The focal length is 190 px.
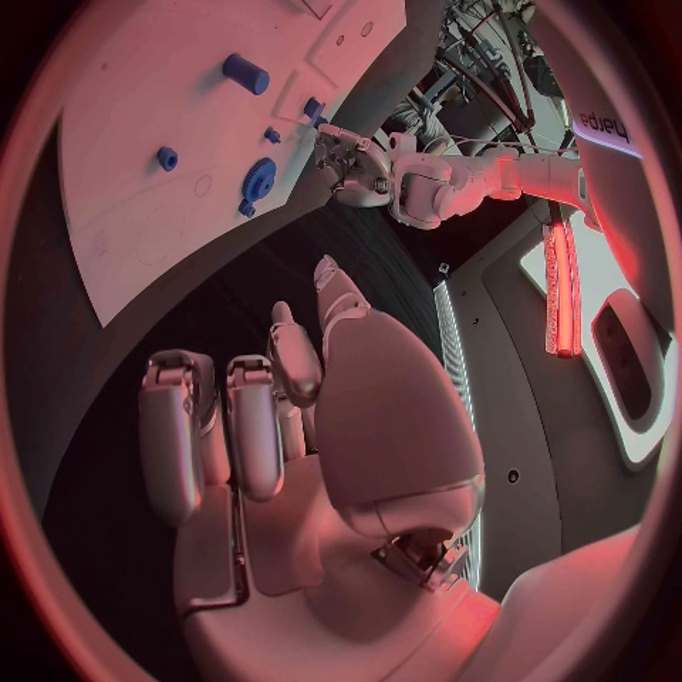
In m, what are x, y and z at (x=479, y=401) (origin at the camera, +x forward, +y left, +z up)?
(1.280, -1.176, -0.399)

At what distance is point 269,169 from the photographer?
219 millimetres

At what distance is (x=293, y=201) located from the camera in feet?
1.426

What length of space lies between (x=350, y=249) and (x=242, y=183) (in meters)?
1.334

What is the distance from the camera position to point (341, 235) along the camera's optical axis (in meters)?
1.432

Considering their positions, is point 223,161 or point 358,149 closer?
point 223,161

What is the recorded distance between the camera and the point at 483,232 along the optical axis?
2.076m

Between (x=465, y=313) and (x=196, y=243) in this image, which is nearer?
(x=196, y=243)

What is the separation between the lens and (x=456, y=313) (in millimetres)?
2046

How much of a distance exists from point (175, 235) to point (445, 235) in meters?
3.023

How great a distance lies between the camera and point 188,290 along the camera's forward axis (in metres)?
0.263

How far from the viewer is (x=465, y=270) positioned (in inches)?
90.21

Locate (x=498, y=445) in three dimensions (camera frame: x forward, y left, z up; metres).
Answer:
(0.988, -1.145, -0.593)

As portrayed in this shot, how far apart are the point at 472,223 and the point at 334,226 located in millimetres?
2139

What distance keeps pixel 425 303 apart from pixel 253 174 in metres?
2.486

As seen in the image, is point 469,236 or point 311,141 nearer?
point 311,141

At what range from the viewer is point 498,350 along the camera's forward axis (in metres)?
1.341

